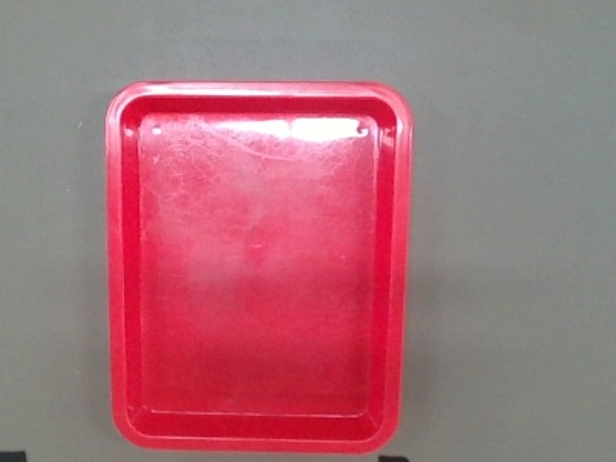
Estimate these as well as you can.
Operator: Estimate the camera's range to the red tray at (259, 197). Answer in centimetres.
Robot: 55 centimetres
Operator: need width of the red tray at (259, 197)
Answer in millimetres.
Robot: 263 millimetres
